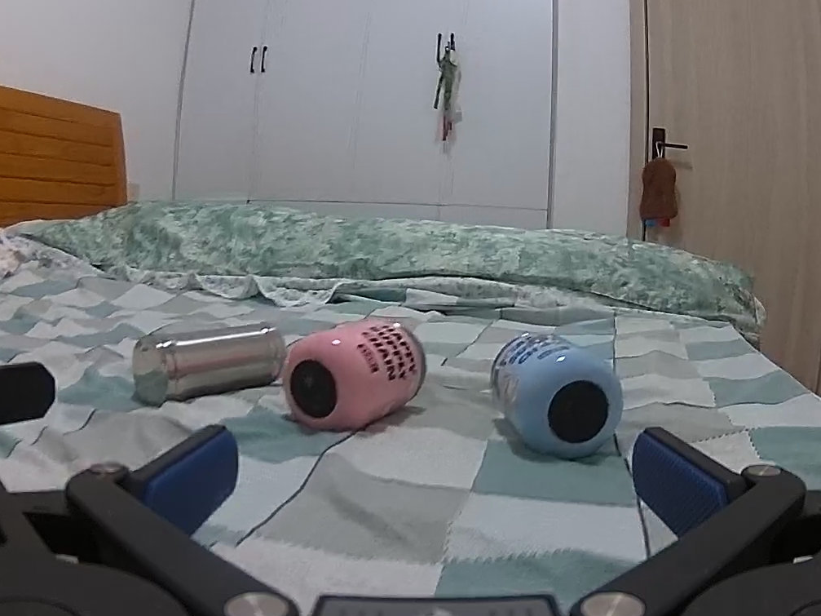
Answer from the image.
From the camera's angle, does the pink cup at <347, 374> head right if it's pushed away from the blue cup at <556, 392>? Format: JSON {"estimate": "no"}
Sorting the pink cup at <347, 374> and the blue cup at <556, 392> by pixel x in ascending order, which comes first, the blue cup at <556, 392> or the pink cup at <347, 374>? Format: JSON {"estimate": "the pink cup"}
